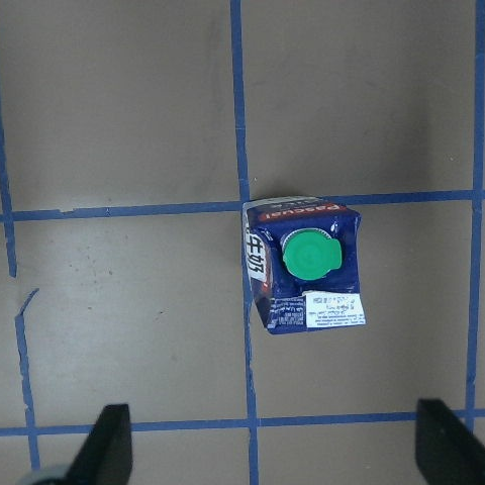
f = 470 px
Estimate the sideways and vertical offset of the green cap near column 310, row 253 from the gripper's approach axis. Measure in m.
0.034 to the right, 0.036 up
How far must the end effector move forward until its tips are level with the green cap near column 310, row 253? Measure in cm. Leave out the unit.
13.7
